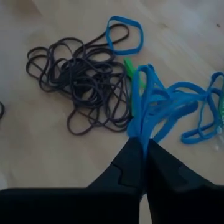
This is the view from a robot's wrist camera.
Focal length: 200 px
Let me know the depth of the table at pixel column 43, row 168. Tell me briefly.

That's 0.210 metres.

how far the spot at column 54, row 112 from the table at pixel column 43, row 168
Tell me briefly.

Roughly 0.063 metres in a straight line.

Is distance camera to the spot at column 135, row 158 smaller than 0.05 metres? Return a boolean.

False

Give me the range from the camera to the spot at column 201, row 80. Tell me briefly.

I'd estimate 0.228 metres.

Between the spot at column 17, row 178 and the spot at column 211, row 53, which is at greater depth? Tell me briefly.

Farther: the spot at column 211, row 53

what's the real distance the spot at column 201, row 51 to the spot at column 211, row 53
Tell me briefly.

About 0.012 metres, straight-line.

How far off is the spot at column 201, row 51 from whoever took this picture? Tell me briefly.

I'd estimate 0.245 metres.

